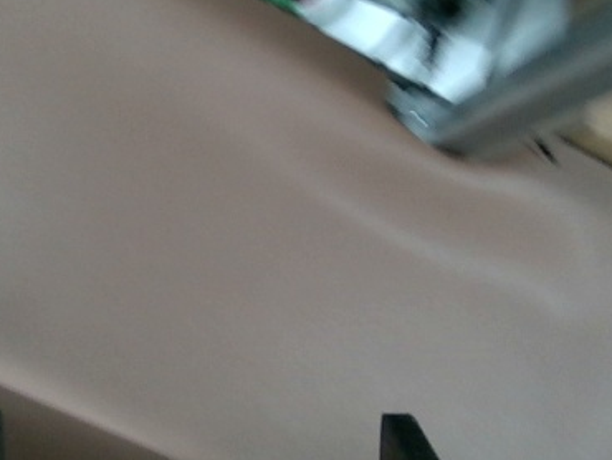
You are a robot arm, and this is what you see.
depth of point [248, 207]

48.6 centimeters.

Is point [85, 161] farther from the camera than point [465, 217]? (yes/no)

No.

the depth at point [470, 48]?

57.0 centimeters.

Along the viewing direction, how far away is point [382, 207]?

51.8 centimeters.

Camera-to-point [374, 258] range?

51.0 centimeters.

